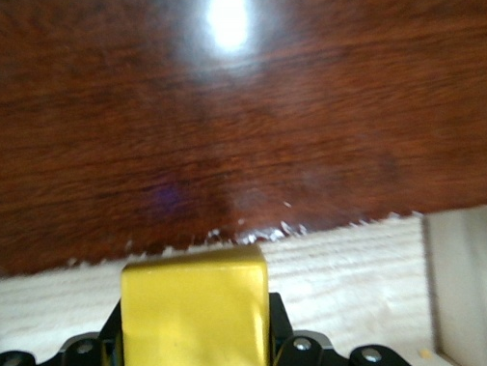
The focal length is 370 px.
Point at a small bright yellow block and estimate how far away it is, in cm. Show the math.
Location: (195, 310)
Edges: (122, 325), (267, 325)
Apparent size = 267 − 122 = 145 px
Physical size ≈ 4.8 cm
Depth = focal length × physical size ÷ apparent size = 370 × 4.8 ÷ 145 = 12.2 cm
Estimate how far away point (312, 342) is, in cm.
11.5
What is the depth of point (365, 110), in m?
0.116
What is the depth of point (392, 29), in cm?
11.6
